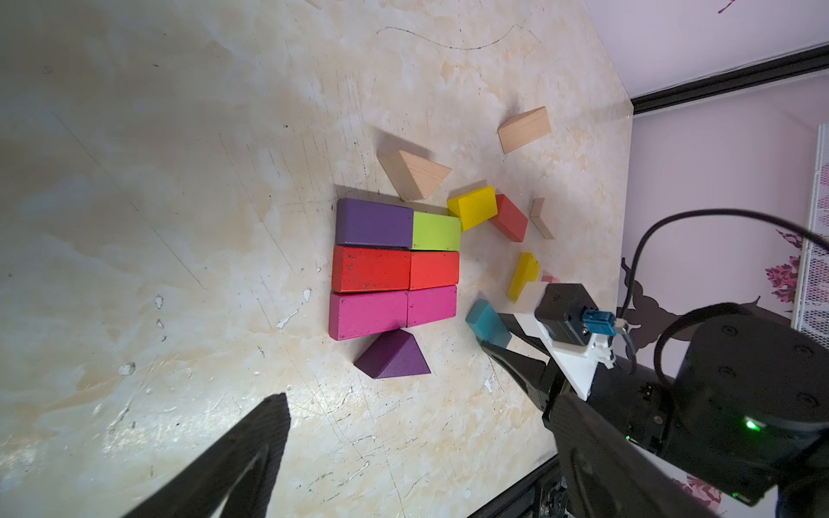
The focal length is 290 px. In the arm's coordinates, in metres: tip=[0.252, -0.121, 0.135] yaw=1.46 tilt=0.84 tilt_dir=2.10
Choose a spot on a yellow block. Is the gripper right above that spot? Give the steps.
Yellow block: at (473, 206)
Spot straight below the gripper: (290, 330)
Error right in the image ≈ 0.168 m
Error up in the image ≈ 0.086 m
Image right, in the arm's axes = (cos(yaw), sin(yaw)) = (cos(1.46), sin(1.46)) = (0.111, 0.994)
Image up, in the arm's axes = (-sin(yaw), cos(yaw)) = (-0.994, 0.111)
Move = error right × image right + error up × image up = 0.168 × (0.111, 0.994) + 0.086 × (-0.994, 0.111) = (-0.067, 0.177) m
Target = tip + move = (0.252, -0.121) + (-0.067, 0.177) = (0.185, 0.056) m
Distance to move = √((-0.067)² + 0.177²) = 0.189 m
Lined up (within 0.02 m)? 0.189 ≥ 0.02, so no
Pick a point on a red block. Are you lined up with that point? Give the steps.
Red block: at (510, 218)
Spot straight below the gripper: (290, 330)
Error right in the image ≈ 0.237 m
Error up in the image ≈ 0.079 m
Image right, in the arm's axes = (cos(yaw), sin(yaw)) = (cos(1.46), sin(1.46)) = (0.111, 0.994)
Image up, in the arm's axes = (-sin(yaw), cos(yaw)) = (-0.994, 0.111)
Move = error right × image right + error up × image up = 0.237 × (0.111, 0.994) + 0.079 × (-0.994, 0.111) = (-0.052, 0.244) m
Target = tip + move = (0.252, -0.121) + (-0.052, 0.244) = (0.200, 0.123) m
Distance to move = √((-0.052)² + 0.244²) = 0.249 m
Lined up (within 0.02 m)? 0.249 ≥ 0.02, so no
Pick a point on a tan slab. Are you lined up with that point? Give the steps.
Tan slab: at (540, 224)
Spot straight below the gripper: (290, 330)
Error right in the image ≈ 0.326 m
Error up in the image ≈ 0.076 m
Image right, in the arm's axes = (cos(yaw), sin(yaw)) = (cos(1.46), sin(1.46)) = (0.111, 0.994)
Image up, in the arm's axes = (-sin(yaw), cos(yaw)) = (-0.994, 0.111)
Move = error right × image right + error up × image up = 0.326 × (0.111, 0.994) + 0.076 × (-0.994, 0.111) = (-0.039, 0.332) m
Target = tip + move = (0.252, -0.121) + (-0.039, 0.332) = (0.213, 0.211) m
Distance to move = √((-0.039)² + 0.332²) = 0.334 m
Lined up (within 0.02 m)? 0.334 ≥ 0.02, so no
